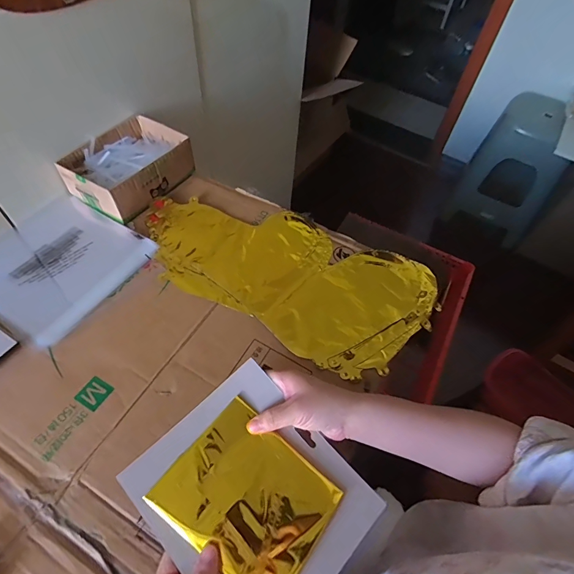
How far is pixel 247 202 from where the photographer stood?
65.4cm

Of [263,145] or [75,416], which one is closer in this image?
[75,416]

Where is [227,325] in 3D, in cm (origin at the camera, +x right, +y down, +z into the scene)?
(-8.3, 5.3, 50.6)

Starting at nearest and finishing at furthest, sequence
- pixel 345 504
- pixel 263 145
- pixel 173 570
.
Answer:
pixel 173 570, pixel 345 504, pixel 263 145

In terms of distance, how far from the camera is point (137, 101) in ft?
2.181

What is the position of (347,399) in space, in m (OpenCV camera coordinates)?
(0.060, 0.113, 0.363)

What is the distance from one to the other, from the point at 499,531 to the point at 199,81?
889mm

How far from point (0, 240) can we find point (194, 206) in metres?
0.308

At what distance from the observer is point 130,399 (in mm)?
438

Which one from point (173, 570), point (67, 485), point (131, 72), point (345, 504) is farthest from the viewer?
point (131, 72)

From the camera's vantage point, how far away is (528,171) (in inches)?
71.47

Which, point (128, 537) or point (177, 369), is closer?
point (128, 537)

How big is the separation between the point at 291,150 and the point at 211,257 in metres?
0.992

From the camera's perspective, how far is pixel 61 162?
1.940ft

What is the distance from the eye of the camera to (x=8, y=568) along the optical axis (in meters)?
0.342

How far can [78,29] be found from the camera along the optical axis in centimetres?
56.4

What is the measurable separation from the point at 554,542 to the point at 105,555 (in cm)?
39.5

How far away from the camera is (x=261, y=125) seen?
4.535 ft

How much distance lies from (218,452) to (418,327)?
13.21 inches

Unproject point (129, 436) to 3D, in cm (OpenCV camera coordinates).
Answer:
(-18.0, 17.1, 41.5)

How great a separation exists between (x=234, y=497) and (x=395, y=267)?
404 millimetres

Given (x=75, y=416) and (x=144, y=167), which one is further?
(x=144, y=167)

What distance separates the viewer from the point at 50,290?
51.5cm
